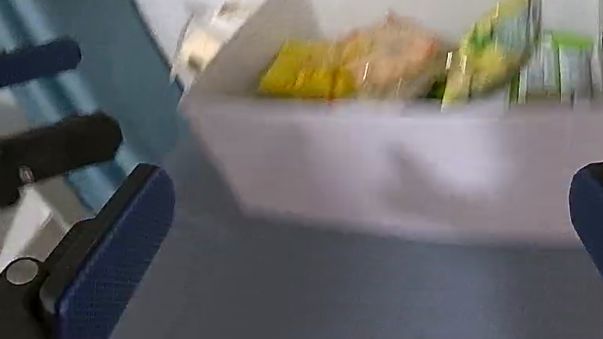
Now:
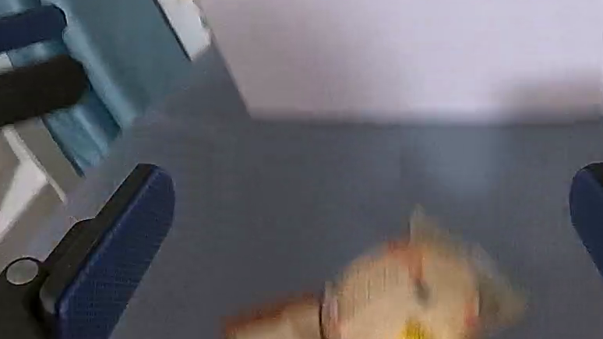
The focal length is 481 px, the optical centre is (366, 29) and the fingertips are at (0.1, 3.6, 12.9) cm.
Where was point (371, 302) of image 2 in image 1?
out of view
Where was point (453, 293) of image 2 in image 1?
out of view
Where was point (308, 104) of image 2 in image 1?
[303, 209]
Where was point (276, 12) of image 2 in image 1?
[269, 128]
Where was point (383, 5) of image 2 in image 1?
[383, 137]
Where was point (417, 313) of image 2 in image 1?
out of view
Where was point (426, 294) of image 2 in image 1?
out of view
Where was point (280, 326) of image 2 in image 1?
out of view
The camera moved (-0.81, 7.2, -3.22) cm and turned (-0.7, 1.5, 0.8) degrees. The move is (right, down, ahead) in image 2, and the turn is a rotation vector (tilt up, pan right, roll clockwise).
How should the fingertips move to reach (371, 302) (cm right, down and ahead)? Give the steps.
Match in image 1: out of view, so can't triangulate
Depth by eye: about 19.9 cm
Right of the camera: about 0.2 cm
Down from the camera: about 12.8 cm
From the fingertips = (right, down, depth) - fingertips = (0.2, 12.8, 19.9) - (0.1, 3.6, 12.9) = (0.1, 9.2, 7.0) cm
Between the fingers? no
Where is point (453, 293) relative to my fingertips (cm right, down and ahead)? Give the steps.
Match in image 1: out of view, so can't triangulate
Depth by eye: about 20.1 cm
Right of the camera: about 4.1 cm
Down from the camera: about 12.5 cm
From the fingertips = (right, down, depth) - fingertips = (4.1, 12.5, 20.1) - (0.1, 3.6, 12.9) = (4.0, 8.9, 7.2) cm
Between the fingers? no
